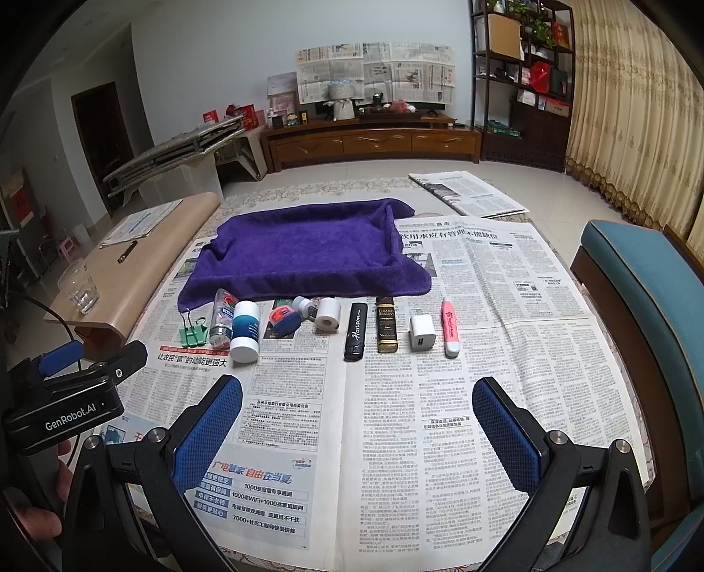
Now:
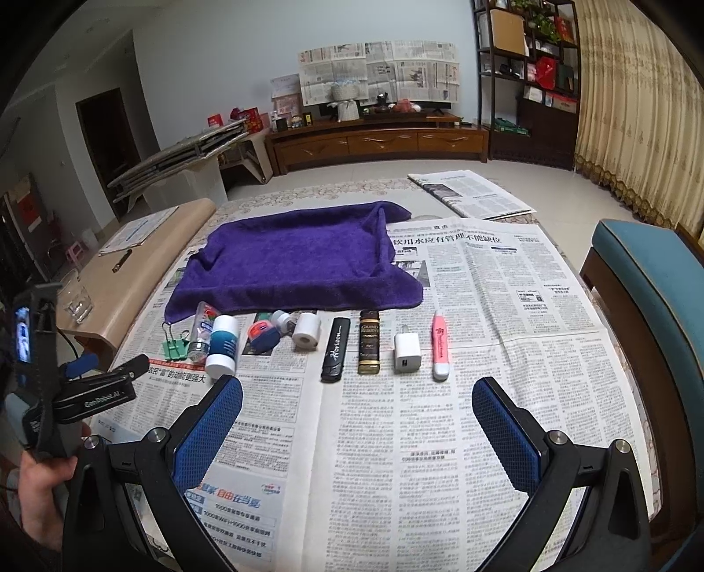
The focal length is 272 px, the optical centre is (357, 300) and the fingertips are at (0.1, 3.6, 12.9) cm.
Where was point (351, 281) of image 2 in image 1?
[367, 270]
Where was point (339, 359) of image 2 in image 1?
[360, 339]
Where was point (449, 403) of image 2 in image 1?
[460, 377]
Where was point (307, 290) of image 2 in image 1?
[326, 278]
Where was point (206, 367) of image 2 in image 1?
[229, 350]
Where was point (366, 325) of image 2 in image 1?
[383, 309]
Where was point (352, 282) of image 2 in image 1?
[368, 271]
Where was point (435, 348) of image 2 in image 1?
[445, 329]
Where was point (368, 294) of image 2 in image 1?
[382, 282]
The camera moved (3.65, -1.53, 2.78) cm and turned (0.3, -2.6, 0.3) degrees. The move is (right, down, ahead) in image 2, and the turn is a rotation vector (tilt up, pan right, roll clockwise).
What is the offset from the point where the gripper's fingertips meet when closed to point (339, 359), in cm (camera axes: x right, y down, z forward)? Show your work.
Match in image 1: (360, 339)
Lens distortion: small
With the camera's turn undone = (360, 339) rotated by (-0.3, 2.6, -0.3) degrees = (373, 340)
Shift in x = 373 - 339 = 34 px
Pixels from centre = 373 - 357 = 16 px
Depth = (focal length * move right - pixels from centre * move ahead) / shift = (272 * 3.65 - 16 * 2.78) / 34 = (992.8 - 44.48) / 34 = 948.32 / 34 = 27.9 cm
Right of the camera = (x - centre x) * depth / focal length = (339 - 357) * 27.9 / 272 = -1.8 cm
Down from the camera = (y - centre y) * depth / focal length = (359 - 300) * 27.9 / 272 = 6.1 cm
Offset = (right, down, depth) - fingertips = (-1.8, 6.1, 27.9) - (0.1, 3.6, 12.9) = (-1.9, 2.5, 15.0) cm
Between the fingers? no
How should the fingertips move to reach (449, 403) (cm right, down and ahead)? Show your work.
Match in image 1: (460, 377)
Lens distortion: too large to triangulate
Depth ≈ 23.7 cm
Right of the camera ≈ 8.8 cm
Down from the camera ≈ 9.9 cm
Offset = (right, down, depth) - fingertips = (8.8, 9.9, 23.7) - (0.1, 3.6, 12.9) = (8.7, 6.3, 10.8) cm
Between the fingers? no
